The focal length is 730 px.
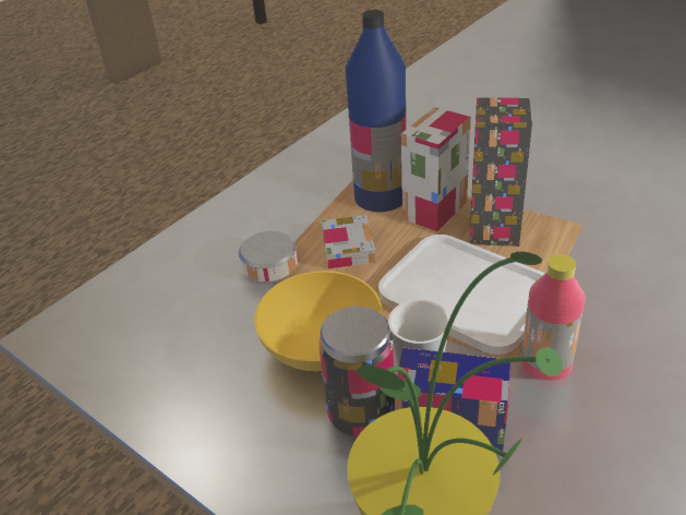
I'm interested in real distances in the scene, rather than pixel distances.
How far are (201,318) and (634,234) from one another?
2.124 ft

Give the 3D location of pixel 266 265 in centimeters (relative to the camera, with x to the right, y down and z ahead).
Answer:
(-10.9, 1.2, 104.7)

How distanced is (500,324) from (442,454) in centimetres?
32.5

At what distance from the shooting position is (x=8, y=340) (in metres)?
1.012

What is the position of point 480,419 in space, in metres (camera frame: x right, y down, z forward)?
(0.148, 0.175, 0.798)

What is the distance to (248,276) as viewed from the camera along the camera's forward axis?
107.2cm

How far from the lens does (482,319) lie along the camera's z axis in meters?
0.979

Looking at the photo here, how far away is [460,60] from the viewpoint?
158.9 cm

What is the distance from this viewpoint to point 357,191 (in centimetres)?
118.4

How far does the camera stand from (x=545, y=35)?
1659mm

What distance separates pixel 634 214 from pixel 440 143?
0.340m

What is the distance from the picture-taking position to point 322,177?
50.14 inches

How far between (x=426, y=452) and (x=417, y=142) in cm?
52.8

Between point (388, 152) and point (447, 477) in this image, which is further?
point (388, 152)

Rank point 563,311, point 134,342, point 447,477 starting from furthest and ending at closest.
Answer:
point 134,342 > point 563,311 > point 447,477

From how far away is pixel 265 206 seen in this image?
121.7cm
